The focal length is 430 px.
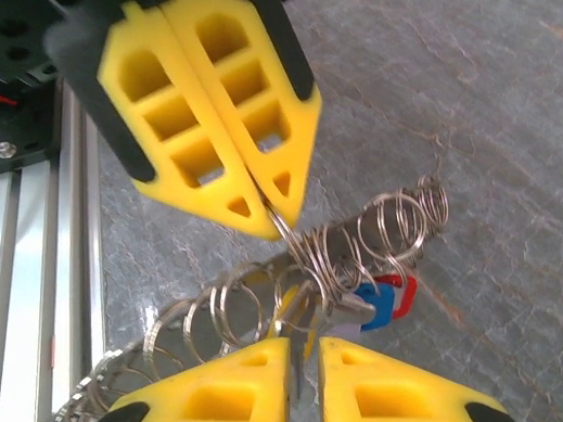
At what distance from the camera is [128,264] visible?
0.278 meters

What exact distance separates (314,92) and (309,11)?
33.9 centimetres

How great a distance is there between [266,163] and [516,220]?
0.209 metres

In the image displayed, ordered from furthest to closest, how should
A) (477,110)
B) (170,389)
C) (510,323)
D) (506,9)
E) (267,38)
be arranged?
1. (506,9)
2. (477,110)
3. (510,323)
4. (267,38)
5. (170,389)

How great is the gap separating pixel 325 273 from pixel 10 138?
1.089 feet

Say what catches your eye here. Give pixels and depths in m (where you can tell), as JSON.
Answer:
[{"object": "blue key", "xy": [378, 307], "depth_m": 0.151}, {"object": "red key", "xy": [408, 291]}]

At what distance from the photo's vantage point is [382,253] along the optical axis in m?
0.139

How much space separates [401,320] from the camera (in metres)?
0.232

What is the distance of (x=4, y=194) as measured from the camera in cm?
32.9

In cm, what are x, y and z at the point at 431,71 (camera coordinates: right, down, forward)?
(12.2, -11.4, 33.5)

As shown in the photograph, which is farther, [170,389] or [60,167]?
[60,167]

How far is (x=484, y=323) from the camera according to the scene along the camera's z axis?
0.736 feet

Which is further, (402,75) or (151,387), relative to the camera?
(402,75)

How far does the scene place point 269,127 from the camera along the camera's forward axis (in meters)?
0.117

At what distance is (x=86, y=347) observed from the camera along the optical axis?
0.255 metres

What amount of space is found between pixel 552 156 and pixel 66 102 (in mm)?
387

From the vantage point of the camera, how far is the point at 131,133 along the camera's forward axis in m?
0.101

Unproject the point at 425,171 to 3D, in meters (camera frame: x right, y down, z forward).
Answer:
(0.098, -0.027, 0.282)
